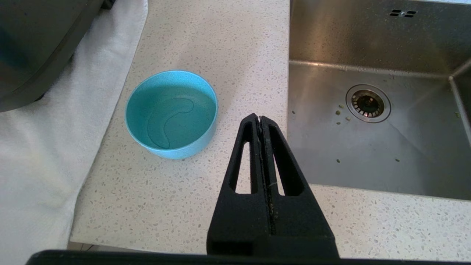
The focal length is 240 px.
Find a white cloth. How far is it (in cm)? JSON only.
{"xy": [53, 130], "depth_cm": 32.9}
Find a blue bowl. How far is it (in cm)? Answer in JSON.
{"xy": [172, 101], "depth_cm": 33.6}
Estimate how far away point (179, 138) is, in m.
0.331
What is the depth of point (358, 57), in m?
0.647
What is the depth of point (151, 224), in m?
0.286
